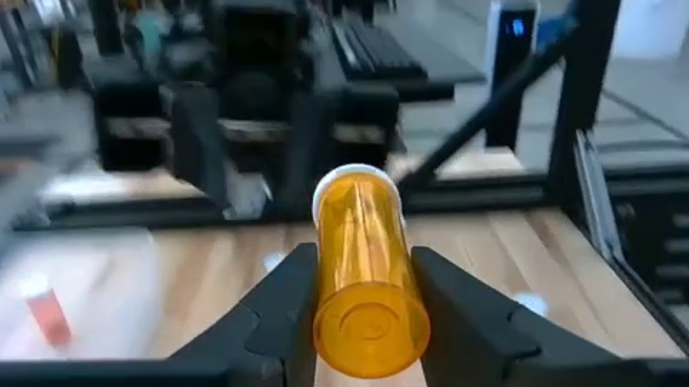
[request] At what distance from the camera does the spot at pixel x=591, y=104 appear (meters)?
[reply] ~0.542 m
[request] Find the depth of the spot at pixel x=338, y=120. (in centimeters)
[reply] ~28.9 cm
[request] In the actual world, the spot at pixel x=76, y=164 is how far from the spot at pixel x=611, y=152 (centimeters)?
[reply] ~279.3 cm
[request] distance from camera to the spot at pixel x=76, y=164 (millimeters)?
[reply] ~2660 mm
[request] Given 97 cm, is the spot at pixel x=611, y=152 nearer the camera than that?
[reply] Yes
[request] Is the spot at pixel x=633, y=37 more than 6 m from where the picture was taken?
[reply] No
